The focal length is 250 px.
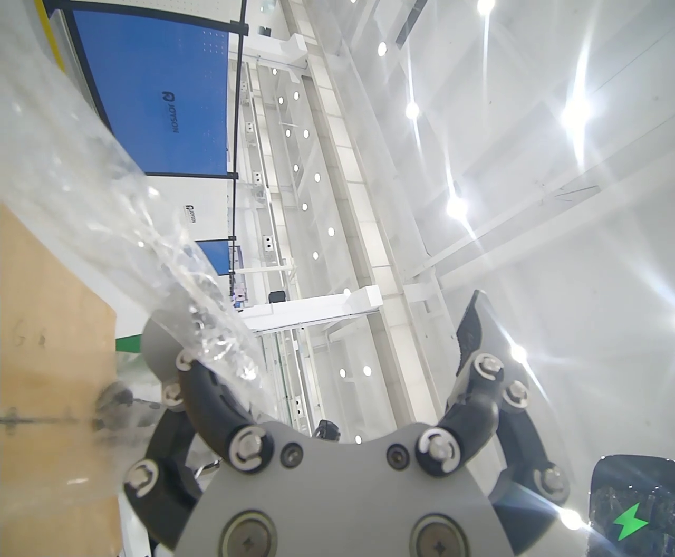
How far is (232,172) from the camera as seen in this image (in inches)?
107.51

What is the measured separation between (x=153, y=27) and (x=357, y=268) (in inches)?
208.20

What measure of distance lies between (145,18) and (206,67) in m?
0.432

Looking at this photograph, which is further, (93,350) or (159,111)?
(159,111)

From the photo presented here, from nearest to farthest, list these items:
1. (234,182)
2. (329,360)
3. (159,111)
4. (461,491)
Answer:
(461,491) < (159,111) < (234,182) < (329,360)

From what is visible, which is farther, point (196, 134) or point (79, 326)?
point (196, 134)

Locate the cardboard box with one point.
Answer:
(48, 317)

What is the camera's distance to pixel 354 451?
6.1 cm

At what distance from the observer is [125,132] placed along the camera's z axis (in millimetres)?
2014

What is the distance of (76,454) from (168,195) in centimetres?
333.1

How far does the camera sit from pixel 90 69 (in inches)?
60.59

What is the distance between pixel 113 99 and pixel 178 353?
2764 millimetres

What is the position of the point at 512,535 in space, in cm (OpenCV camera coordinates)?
(4.1, 6.3, 5.5)

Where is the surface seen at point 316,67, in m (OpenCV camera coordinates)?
(-0.804, -5.904, 6.839)

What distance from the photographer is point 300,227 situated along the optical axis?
26.524ft

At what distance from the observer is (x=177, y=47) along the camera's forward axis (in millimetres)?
1579

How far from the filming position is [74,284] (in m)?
0.205

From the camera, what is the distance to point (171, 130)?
210.9 centimetres
